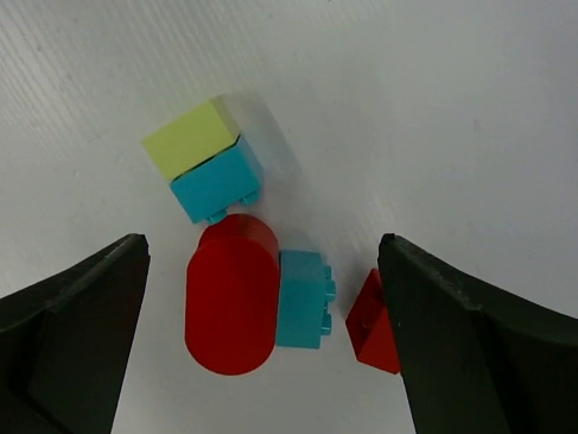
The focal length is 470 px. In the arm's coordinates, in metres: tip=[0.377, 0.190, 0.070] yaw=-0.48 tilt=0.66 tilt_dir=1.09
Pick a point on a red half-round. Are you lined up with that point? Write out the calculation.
Red half-round: at (234, 272)
Where the gripper would land if it went straight down: (263, 195)
Gap right in the image ≈ -0.011 m
Gap up in the image ≈ -0.024 m
Image right, in the arm's axes = (cos(yaw), sin(yaw)) = (cos(-0.48), sin(-0.48)) = (0.887, -0.462)
Image up, in the arm's axes = (-sin(yaw), cos(yaw)) = (0.462, 0.887)
Move = gap right × image right + gap up × image up = -0.011 × (0.887, -0.462) + (-0.024) × (0.462, 0.887) = (-0.021, -0.016) m
Goal = tip + move = (0.377, 0.190) + (-0.021, -0.016) = (0.356, 0.174) m
Distance to move = √((-0.021)² + (-0.016)²) = 0.026 m
Lined up (within 0.02 m)? 0.026 ≥ 0.02, so no
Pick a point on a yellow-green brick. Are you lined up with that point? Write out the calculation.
Yellow-green brick: at (205, 132)
Where the gripper would land if it went straight down: (263, 195)
Gap right in the image ≈ -0.021 m
Gap up in the image ≈ 0.032 m
Image right, in the arm's axes = (cos(yaw), sin(yaw)) = (cos(-0.48), sin(-0.48)) = (0.887, -0.462)
Image up, in the arm's axes = (-sin(yaw), cos(yaw)) = (0.462, 0.887)
Move = gap right × image right + gap up × image up = -0.021 × (0.887, -0.462) + 0.032 × (0.462, 0.887) = (-0.004, 0.038) m
Goal = tip + move = (0.377, 0.190) + (-0.004, 0.038) = (0.373, 0.228) m
Distance to move = √((-0.004)² + 0.038²) = 0.038 m
Lined up (within 0.02 m)? 0.038 ≥ 0.02, so no
